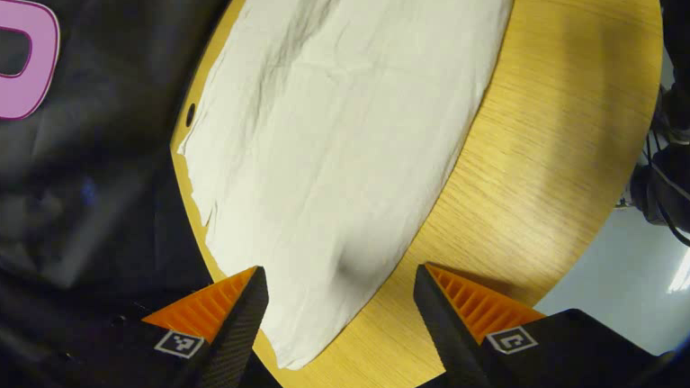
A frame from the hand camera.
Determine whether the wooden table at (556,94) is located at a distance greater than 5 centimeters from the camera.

Yes

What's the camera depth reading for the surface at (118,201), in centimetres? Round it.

56 centimeters

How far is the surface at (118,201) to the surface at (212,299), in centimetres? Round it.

67 centimeters

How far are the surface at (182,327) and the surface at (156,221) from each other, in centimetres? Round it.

71 centimeters

